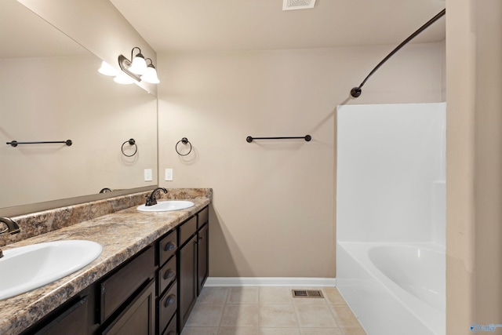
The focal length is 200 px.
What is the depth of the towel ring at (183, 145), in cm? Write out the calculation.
Endpoints: (183, 137), (183, 156)
Actual span ≈ 20.5 cm
Span in the image = 156 − 137 = 19 px
Distance from the camera = focal length × actual span / span in the image = 200 × 20.5 / 19 = 215.8 cm
